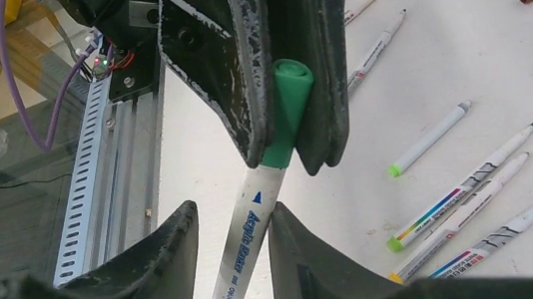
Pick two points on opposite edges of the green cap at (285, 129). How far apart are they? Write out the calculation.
Physical size ≈ 3.0 cm
Edge pixels: (281, 167), (295, 61)
Size in the image = √((295 - 281)² + (167 - 61)²) = 107 px
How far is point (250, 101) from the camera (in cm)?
9.4
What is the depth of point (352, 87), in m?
0.342
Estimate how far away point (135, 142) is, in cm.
43.9
